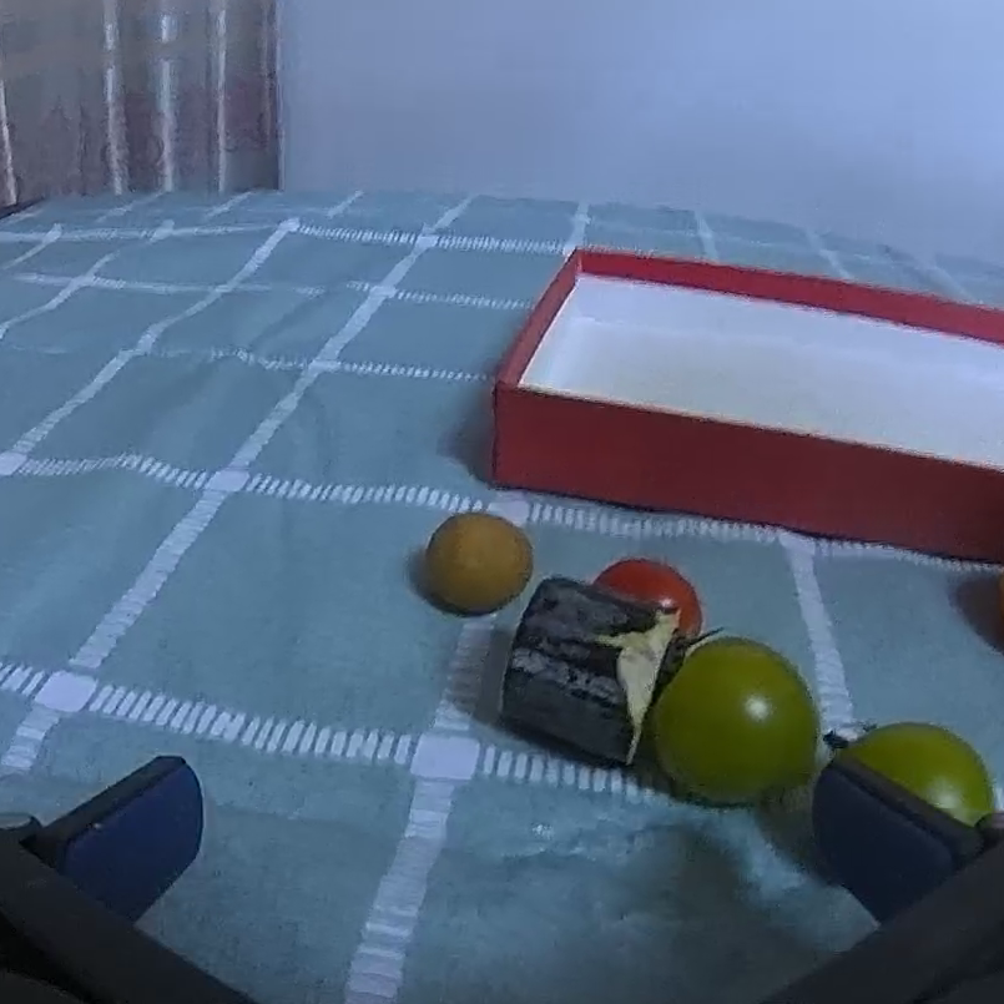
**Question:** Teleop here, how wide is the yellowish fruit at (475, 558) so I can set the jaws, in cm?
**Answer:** 2.7 centimetres or so.

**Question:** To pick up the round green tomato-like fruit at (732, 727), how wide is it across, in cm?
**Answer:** About 3.3 centimetres.

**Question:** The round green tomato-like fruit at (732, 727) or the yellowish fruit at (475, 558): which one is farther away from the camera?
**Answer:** The yellowish fruit sits farther back.

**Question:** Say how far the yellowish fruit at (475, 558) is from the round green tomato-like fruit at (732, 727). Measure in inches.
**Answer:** About 3.2 inches, straight-line.

